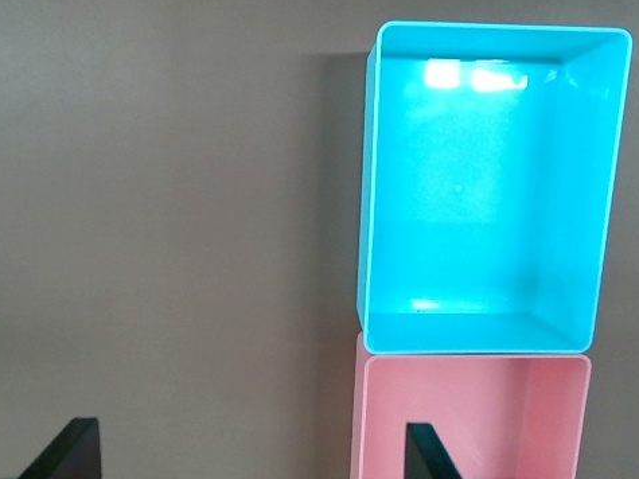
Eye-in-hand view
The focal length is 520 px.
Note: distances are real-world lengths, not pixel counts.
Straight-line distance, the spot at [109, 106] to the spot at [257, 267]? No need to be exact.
10 inches
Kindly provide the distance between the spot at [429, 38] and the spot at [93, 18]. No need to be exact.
14 inches
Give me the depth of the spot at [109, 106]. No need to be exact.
22 inches
